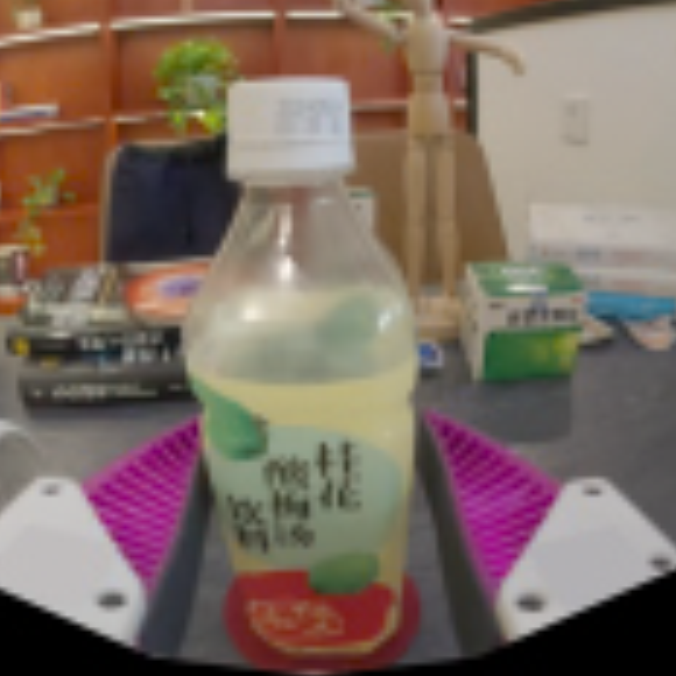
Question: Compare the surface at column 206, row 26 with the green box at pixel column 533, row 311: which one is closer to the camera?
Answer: the green box at pixel column 533, row 311

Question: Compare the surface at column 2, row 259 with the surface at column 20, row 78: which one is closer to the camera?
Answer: the surface at column 20, row 78

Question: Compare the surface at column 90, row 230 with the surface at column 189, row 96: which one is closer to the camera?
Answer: the surface at column 189, row 96

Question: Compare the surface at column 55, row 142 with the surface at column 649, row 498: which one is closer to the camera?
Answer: the surface at column 649, row 498

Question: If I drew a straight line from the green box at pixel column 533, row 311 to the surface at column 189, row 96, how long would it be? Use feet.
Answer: 6.7 feet

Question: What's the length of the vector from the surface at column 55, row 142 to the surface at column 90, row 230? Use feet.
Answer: 1.6 feet

